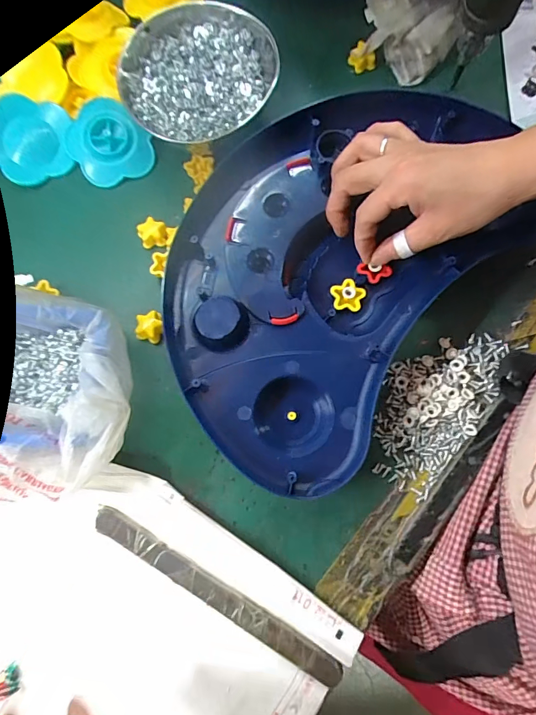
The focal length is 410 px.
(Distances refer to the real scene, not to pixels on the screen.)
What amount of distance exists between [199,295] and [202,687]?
27.7cm

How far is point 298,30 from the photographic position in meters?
0.412

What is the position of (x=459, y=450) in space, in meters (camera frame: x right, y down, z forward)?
(0.148, 0.072, 0.314)

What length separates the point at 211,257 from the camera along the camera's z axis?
322 millimetres

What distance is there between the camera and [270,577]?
0.956ft

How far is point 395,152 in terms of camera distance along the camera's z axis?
284 mm

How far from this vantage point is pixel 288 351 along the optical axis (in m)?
0.304

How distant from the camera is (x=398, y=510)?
307 millimetres

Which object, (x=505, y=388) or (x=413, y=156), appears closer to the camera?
(x=413, y=156)

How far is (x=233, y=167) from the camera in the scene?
0.335 meters

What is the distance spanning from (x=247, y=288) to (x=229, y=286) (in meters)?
0.015

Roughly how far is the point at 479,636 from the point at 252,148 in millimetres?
400

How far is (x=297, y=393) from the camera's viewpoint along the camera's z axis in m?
0.311

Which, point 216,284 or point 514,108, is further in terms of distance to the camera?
point 514,108

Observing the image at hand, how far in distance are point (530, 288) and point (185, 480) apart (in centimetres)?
33.2

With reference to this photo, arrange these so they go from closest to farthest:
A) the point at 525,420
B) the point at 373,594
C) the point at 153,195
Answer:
1. the point at 525,420
2. the point at 373,594
3. the point at 153,195

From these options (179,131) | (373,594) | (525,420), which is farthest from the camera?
(179,131)

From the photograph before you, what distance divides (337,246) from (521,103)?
25.4cm

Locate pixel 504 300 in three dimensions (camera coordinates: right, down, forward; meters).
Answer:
(0.202, -0.049, 0.349)

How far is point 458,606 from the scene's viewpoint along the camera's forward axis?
0.941 ft

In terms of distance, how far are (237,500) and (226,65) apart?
1.173 ft

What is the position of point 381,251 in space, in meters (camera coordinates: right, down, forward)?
(0.086, -0.080, 0.309)

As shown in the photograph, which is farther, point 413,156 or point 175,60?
point 175,60
